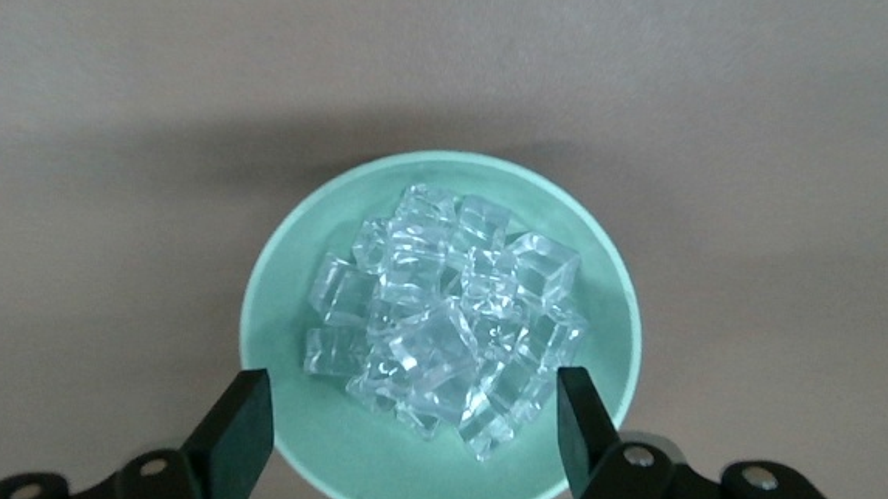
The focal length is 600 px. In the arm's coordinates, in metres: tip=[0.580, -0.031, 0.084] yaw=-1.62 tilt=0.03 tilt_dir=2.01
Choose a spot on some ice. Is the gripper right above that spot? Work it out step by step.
Ice: at (447, 324)
Spot straight below the gripper: (428, 295)
Offset right in the image ≈ 0.007 m
Offset up in the image ≈ -0.013 m
Image right, in the arm's axes = (cos(yaw), sin(yaw)) = (cos(-1.62), sin(-1.62)) = (-0.049, -0.999)
Image up, in the arm's axes = (-sin(yaw), cos(yaw)) = (0.999, -0.049)
Move = offset right · image right + offset up · image up = 0.007 · (-0.049, -0.999) + (-0.013) · (0.999, -0.049) = (-0.013, -0.006) m
Goal = tip + move = (0.580, -0.031) + (-0.013, -0.006) = (0.567, -0.037) m
Length of the move = √((-0.013)² + (-0.006)²) = 0.014 m
Lined up (within 0.02 m)? 0.014 < 0.02, so yes
